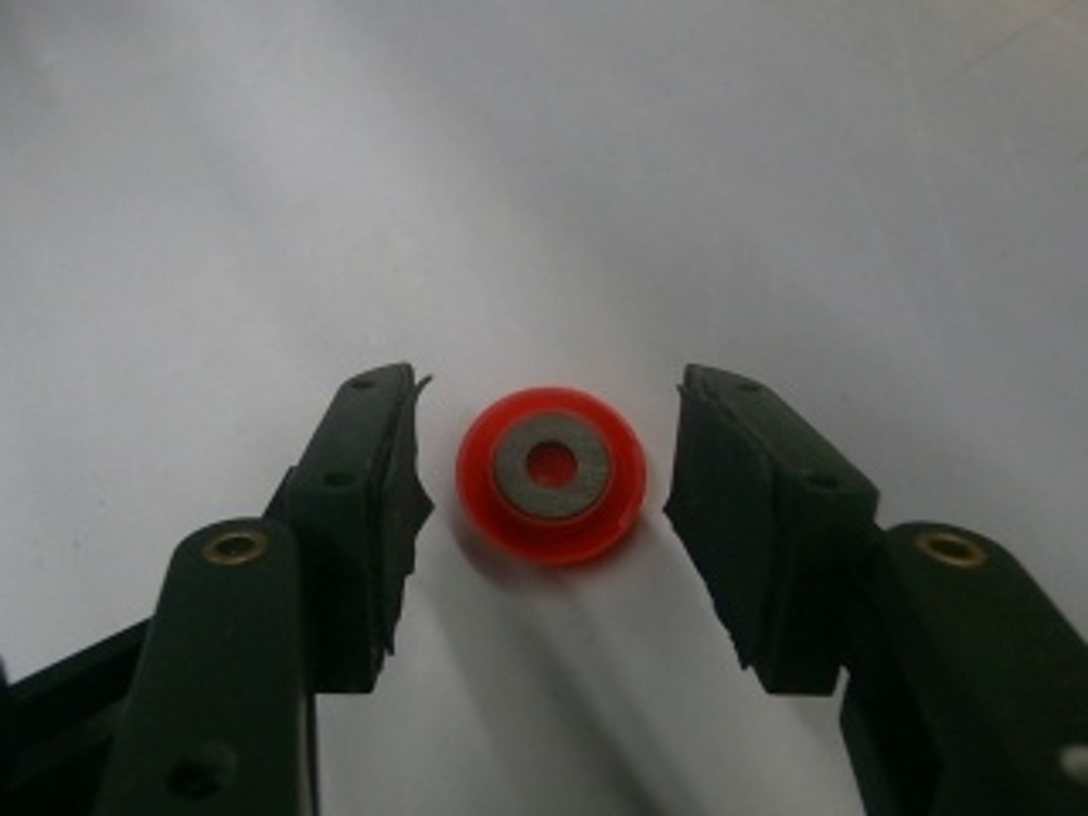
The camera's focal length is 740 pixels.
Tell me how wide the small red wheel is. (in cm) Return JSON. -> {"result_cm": 2.9}
